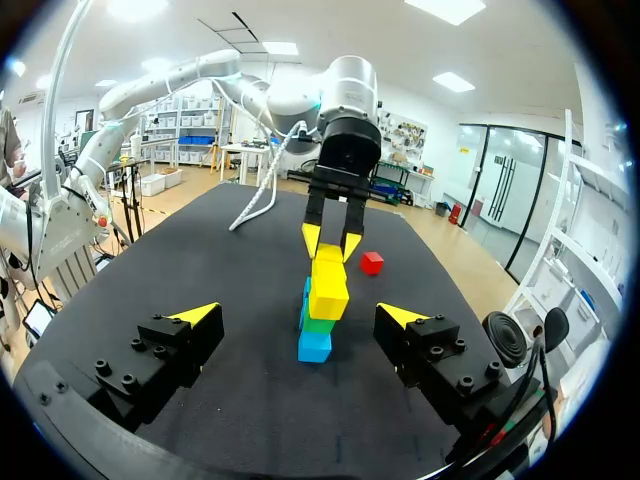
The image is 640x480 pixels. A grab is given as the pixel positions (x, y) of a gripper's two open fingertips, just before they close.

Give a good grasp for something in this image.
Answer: [[360, 255], [381, 277]]

